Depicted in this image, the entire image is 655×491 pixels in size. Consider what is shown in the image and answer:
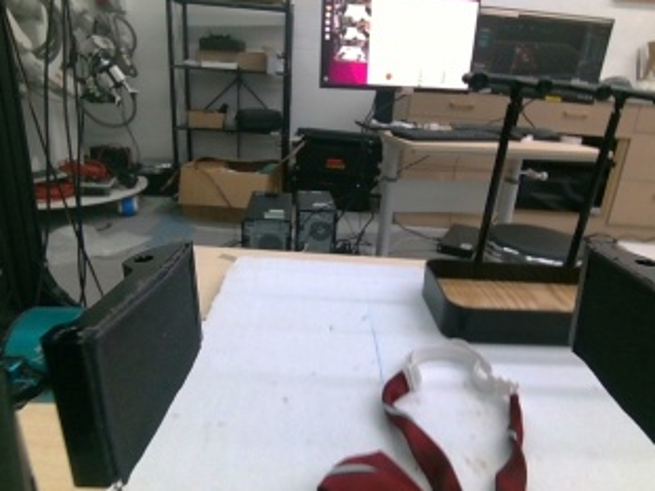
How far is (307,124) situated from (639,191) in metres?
2.10

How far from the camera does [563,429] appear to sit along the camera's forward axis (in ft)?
0.85

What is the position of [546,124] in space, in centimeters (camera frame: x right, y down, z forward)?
(123.1, -67.7, 250.9)

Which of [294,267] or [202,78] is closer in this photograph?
[294,267]

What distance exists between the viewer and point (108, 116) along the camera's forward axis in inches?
118.63

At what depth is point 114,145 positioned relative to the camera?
9.857 feet

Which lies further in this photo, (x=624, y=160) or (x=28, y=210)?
(x=624, y=160)

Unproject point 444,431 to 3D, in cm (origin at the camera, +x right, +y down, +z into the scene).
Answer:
(6.5, 10.4, 25.3)

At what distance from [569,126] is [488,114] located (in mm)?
472

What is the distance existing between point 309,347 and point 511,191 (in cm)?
192.2

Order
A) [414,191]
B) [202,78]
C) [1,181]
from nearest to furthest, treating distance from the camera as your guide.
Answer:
[1,181] < [414,191] < [202,78]

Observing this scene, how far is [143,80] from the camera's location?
3039mm

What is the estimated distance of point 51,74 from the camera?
227.8 centimetres

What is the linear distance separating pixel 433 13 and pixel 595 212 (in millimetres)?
1723

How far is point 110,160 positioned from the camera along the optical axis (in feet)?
9.45

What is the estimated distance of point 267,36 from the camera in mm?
2983

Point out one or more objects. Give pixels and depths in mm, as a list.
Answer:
- strap (416,441): 229 mm

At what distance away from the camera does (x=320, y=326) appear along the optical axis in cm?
35.6
